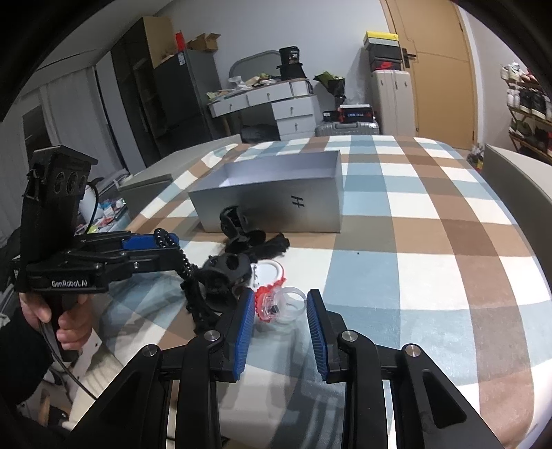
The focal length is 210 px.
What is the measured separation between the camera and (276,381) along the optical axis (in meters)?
0.117

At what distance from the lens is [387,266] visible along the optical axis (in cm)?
17.2

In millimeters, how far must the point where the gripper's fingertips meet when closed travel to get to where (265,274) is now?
69

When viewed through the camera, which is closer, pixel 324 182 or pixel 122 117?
pixel 324 182

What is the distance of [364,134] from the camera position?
4.160 feet

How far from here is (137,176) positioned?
672mm

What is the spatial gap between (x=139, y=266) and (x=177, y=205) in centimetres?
31.0

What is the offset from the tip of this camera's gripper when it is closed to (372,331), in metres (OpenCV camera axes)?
(0.063, 0.028, 0.001)

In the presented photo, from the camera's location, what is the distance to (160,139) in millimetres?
2107

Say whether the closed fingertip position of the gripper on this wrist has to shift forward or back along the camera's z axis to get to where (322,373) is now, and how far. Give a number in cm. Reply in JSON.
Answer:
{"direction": "back", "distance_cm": 6.0}

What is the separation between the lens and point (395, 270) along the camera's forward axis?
16.6cm

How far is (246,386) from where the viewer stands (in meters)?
0.116

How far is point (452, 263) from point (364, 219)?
0.370ft

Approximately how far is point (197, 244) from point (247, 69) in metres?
2.251

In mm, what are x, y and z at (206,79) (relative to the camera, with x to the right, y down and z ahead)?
(-775, -1642, 1633)

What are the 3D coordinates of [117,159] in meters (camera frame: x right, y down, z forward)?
(-2.491, -1.213, 2.349)

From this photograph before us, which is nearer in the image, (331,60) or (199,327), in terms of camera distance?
(199,327)

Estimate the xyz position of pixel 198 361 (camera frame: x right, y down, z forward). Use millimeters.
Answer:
(-29, 43, 62)

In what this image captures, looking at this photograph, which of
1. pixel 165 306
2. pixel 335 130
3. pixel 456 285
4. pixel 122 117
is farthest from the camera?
pixel 122 117

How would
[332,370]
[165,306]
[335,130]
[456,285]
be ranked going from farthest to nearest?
1. [335,130]
2. [165,306]
3. [456,285]
4. [332,370]

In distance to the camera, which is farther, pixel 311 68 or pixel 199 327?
pixel 311 68

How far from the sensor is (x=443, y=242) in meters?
0.173

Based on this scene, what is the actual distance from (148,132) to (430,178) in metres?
2.908

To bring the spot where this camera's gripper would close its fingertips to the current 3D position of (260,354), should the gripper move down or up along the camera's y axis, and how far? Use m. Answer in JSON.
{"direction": "down", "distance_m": 0.045}

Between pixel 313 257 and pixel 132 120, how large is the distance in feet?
10.112

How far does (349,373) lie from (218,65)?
2.681 metres

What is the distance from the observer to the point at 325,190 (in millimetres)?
196
